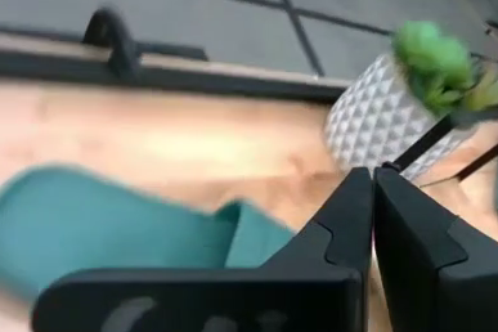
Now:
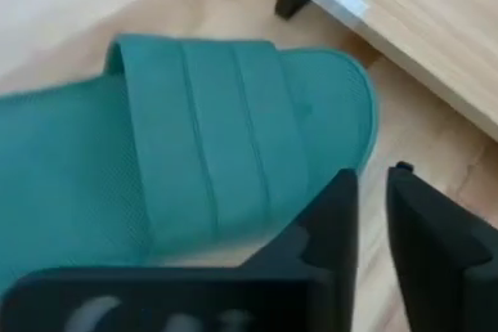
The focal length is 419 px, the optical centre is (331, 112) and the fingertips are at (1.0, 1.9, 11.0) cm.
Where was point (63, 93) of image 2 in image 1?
[177, 211]
